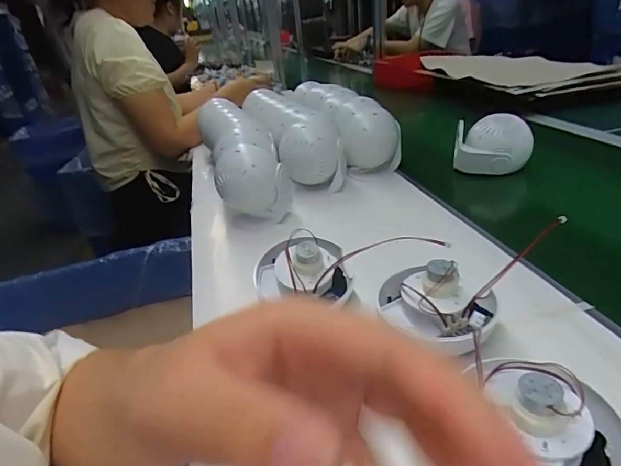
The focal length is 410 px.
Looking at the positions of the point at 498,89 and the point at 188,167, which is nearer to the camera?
the point at 498,89

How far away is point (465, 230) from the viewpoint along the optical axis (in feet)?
1.860

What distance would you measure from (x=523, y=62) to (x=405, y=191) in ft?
2.494

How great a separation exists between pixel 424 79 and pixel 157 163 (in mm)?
845

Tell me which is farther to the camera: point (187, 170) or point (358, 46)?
point (358, 46)

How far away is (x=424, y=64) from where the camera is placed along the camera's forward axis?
134.6cm

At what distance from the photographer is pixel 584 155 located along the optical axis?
0.723 metres

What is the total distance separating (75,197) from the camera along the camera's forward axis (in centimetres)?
193.3

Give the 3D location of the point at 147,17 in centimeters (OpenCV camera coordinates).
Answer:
(-47.6, -63.1, 120.3)

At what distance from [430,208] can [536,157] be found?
0.311m

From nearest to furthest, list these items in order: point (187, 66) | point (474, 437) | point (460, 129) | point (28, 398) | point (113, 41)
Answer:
point (474, 437) < point (28, 398) < point (460, 129) < point (113, 41) < point (187, 66)

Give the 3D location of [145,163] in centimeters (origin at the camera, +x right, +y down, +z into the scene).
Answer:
(-45.1, -18.9, 112.1)

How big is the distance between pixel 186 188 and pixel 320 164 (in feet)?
2.030

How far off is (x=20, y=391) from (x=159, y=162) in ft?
3.181

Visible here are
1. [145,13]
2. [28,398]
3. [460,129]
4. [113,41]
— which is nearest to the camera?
[28,398]

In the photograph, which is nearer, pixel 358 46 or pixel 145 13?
pixel 145 13

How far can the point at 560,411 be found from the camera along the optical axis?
0.776ft

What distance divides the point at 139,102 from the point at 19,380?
932 mm

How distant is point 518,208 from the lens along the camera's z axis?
749 millimetres

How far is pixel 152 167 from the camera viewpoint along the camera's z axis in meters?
1.136

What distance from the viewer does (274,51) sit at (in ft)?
6.922

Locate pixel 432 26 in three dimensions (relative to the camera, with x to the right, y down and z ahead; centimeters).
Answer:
(64.2, -108.4, 215.5)

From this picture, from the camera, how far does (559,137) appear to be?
75.1cm
